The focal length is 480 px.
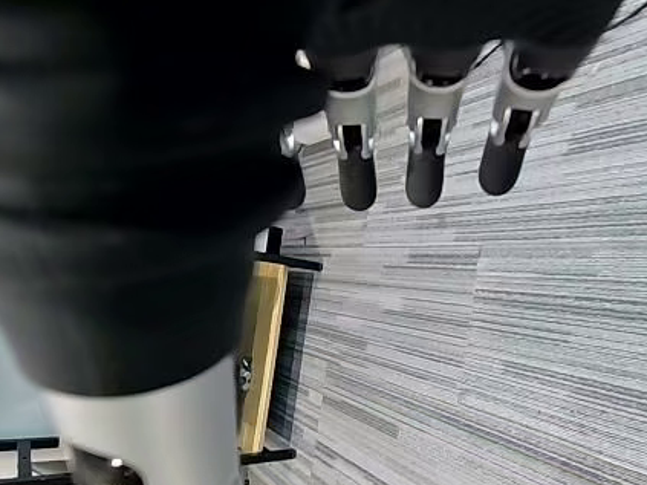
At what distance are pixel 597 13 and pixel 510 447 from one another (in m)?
0.80

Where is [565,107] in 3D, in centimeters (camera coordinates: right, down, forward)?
(38.5, -21.2, 79.6)

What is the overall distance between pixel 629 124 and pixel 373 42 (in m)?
0.77

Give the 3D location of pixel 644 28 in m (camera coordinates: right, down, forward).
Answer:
(0.453, -0.300, 0.713)

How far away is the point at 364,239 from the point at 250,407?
0.56m

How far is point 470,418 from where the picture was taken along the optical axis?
2.661ft

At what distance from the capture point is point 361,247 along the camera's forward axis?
118.4cm

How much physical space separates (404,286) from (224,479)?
0.98m

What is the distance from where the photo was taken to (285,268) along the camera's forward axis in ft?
4.28

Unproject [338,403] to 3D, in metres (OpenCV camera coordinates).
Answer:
(0.035, 0.391, 1.129)

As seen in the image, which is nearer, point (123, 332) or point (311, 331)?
point (123, 332)

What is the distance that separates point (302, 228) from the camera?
145.6cm

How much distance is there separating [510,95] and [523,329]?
714 mm

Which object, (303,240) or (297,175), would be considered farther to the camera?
(303,240)

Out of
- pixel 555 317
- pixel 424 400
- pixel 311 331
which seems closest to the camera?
pixel 555 317

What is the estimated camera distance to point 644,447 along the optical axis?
58.2cm

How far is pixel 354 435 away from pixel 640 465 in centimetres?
60.6

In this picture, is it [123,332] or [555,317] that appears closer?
[123,332]

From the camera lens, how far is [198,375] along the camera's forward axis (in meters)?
0.06

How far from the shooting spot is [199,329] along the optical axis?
58mm

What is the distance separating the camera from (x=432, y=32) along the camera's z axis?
7.2 centimetres

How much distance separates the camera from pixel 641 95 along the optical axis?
27.39 inches

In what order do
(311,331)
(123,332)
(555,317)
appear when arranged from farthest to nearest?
(311,331)
(555,317)
(123,332)
